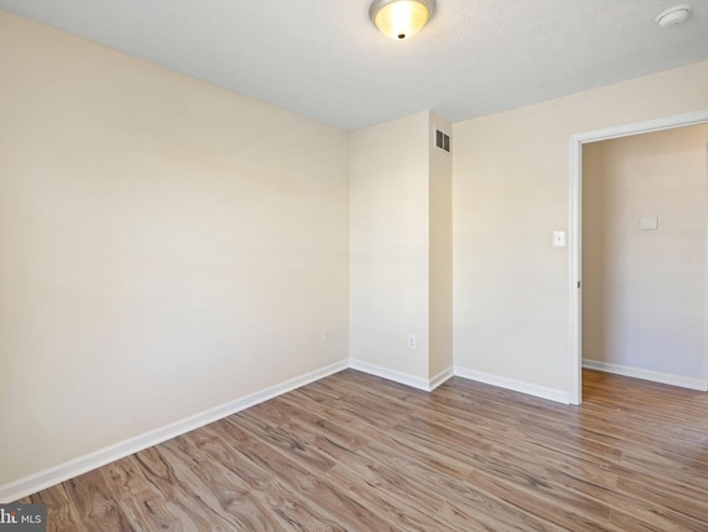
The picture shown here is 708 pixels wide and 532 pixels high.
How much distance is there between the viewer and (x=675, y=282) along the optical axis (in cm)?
299

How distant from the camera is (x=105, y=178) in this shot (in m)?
2.01

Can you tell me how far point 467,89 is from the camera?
8.34 feet

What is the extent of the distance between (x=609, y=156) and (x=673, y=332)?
5.51 feet

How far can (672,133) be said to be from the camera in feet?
9.70

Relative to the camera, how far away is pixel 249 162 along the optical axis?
2712 mm

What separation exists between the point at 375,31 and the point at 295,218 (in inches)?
62.2

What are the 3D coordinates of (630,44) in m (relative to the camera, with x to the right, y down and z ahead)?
(1.56, -1.25, 1.96)

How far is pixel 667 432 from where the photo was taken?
224cm

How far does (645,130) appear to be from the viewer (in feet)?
7.79

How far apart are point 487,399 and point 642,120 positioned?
90.9 inches

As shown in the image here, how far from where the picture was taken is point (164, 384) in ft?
7.47

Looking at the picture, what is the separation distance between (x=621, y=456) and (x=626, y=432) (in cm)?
33

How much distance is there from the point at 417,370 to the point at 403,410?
1.62 ft

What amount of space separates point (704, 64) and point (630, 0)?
105 centimetres

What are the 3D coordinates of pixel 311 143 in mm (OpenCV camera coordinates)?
(-383, -1112, 3193)

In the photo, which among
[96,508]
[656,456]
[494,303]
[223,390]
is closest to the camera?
[96,508]

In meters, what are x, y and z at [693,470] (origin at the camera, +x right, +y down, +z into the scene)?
(1.84, 1.10, 1.87)

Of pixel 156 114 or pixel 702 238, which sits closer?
pixel 156 114

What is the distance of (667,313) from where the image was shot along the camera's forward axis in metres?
3.04

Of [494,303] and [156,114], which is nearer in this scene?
[156,114]

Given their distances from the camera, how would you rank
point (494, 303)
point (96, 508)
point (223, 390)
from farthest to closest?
point (494, 303), point (223, 390), point (96, 508)

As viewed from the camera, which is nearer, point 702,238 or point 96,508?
point 96,508
